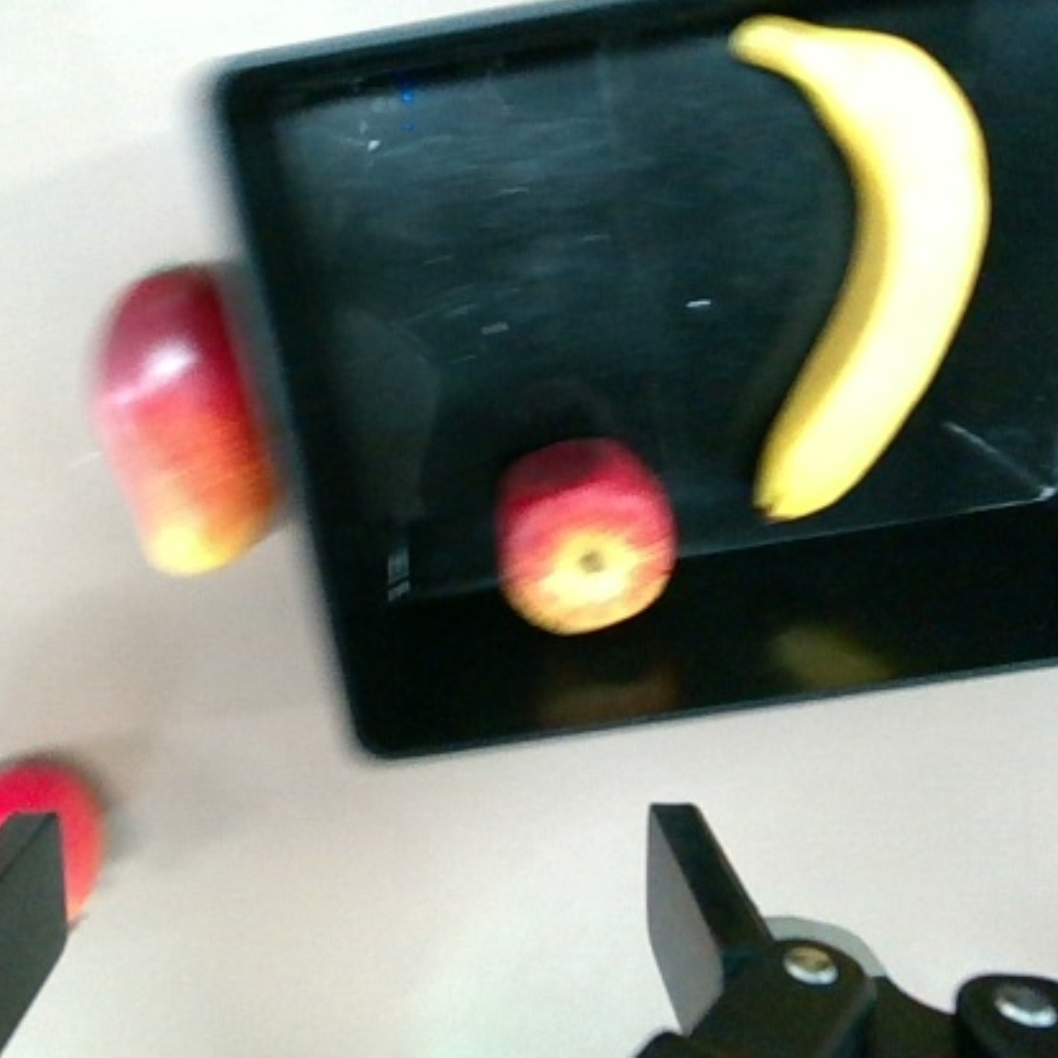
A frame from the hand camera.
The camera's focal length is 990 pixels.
Q1. Along the viewing direction, how far away is the apple at [583, 514]? (Unit: m)
A1. I'd say 0.371 m.

Q2. If you measured straight from the apple at [583, 514] to the plain red round fruit at [21, 788] with a ruler, what would you get? (Unit: m)
A2. Somewhere around 0.284 m.

Q3. Can you tell whether the apple at [583, 514] is broader than 0.037 m?
A3. Yep.

